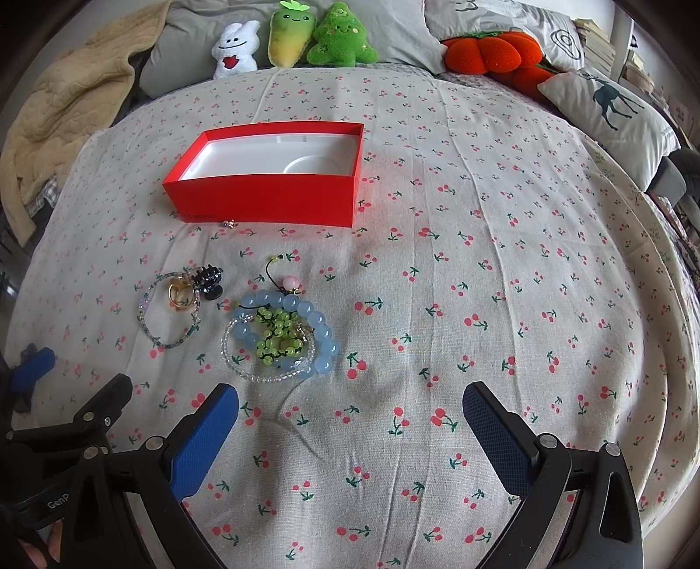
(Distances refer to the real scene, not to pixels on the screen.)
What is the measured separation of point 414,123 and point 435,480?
416 mm

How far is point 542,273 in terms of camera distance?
0.668 ft

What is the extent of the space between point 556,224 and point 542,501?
0.314 m

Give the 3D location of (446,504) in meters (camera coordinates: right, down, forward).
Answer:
(0.054, 0.113, 0.118)

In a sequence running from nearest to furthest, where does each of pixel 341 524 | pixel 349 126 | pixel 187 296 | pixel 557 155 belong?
pixel 341 524
pixel 187 296
pixel 349 126
pixel 557 155

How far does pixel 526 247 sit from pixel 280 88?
0.438m

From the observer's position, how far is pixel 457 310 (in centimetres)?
18.5

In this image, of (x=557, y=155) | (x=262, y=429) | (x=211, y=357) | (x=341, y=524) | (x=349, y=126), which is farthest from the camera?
(x=557, y=155)

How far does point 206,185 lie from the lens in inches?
7.32

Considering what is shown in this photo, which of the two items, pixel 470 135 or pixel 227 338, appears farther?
pixel 470 135

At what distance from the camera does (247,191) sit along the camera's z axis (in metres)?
0.193

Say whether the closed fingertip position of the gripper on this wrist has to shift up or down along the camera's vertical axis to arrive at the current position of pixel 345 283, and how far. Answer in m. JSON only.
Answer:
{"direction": "up", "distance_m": 0.054}

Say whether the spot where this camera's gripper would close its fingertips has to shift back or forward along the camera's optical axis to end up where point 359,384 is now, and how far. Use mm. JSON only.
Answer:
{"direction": "forward", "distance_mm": 31}

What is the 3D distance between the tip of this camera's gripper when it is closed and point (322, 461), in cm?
5.1

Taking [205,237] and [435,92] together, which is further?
[435,92]

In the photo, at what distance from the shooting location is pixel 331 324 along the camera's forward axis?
0.182 meters

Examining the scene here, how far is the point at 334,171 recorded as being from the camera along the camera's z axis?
8.34 inches

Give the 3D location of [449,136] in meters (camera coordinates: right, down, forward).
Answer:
(0.141, -0.246, 0.312)

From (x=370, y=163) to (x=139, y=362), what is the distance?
0.965ft

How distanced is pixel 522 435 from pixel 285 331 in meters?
0.151

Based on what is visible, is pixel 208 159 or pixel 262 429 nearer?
pixel 262 429

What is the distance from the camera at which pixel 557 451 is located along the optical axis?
0.177 feet

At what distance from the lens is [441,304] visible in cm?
18.7

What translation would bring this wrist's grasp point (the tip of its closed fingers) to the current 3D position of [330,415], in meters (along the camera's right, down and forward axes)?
(-0.013, 0.025, 0.019)

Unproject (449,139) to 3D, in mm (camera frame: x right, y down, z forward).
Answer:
(138, -238, 308)

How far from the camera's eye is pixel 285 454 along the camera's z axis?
0.436 ft

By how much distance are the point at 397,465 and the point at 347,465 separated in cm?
2.8
